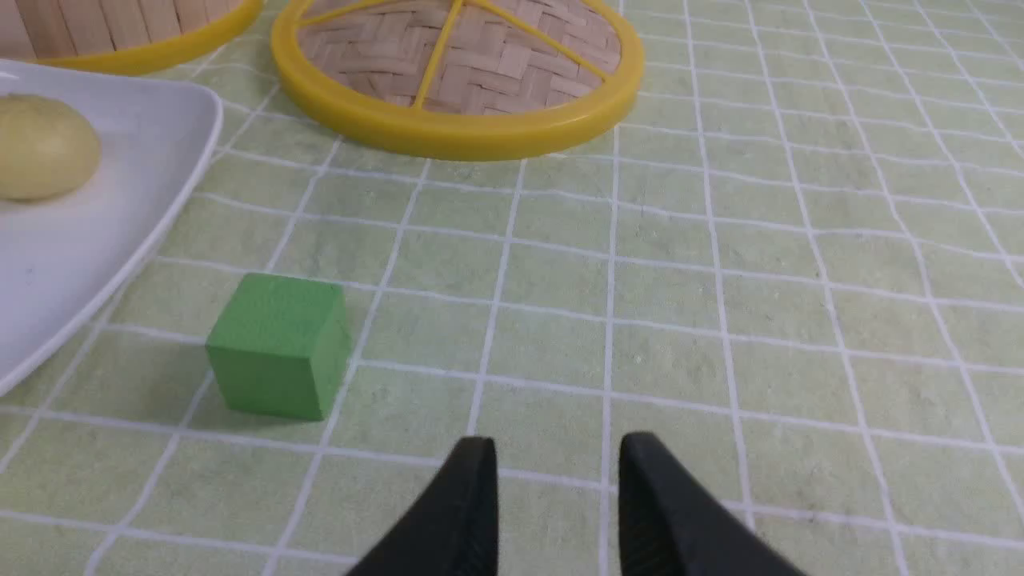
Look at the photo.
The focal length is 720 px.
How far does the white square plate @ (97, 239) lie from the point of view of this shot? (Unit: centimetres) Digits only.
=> 30.2
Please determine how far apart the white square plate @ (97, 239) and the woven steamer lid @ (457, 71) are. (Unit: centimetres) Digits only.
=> 19.2
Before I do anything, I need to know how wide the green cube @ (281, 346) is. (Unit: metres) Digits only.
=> 0.050
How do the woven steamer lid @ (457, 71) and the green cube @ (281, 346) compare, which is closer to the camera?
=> green cube
